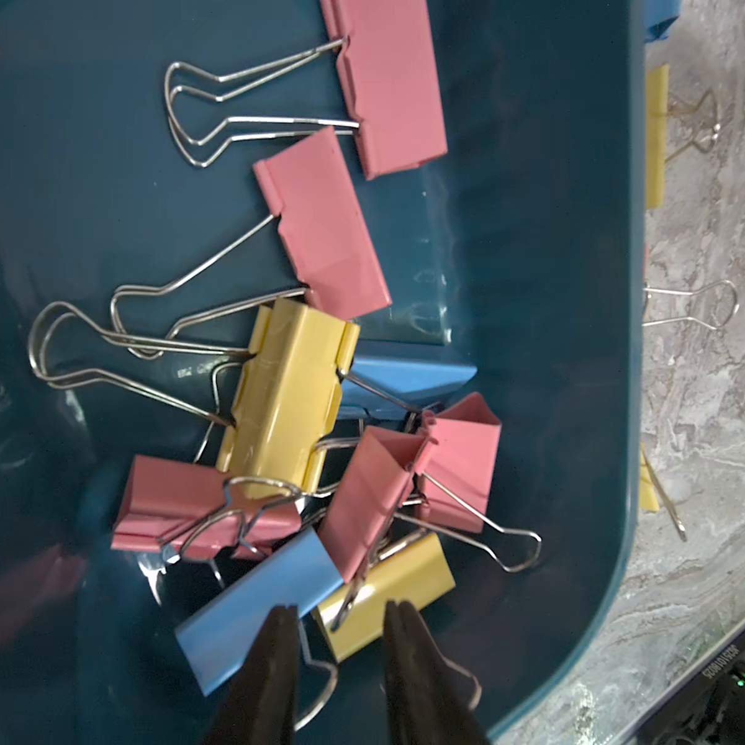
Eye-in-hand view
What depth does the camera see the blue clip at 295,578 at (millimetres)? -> approx. 132 millimetres
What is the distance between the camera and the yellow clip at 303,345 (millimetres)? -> approx. 109 millimetres
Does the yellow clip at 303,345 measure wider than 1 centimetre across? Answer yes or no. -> yes
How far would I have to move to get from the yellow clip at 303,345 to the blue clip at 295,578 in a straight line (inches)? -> approx. 2.8 inches
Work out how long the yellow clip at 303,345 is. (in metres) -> approx. 0.043 metres
